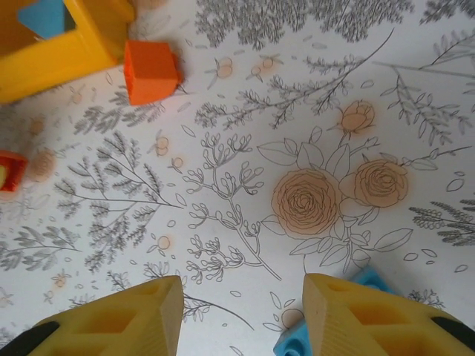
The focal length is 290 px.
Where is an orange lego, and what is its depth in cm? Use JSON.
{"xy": [150, 70], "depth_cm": 18.9}
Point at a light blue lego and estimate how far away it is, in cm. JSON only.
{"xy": [291, 343], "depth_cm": 14.1}
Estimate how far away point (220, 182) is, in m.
0.19
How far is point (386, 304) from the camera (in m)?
0.07
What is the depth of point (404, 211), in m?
0.15
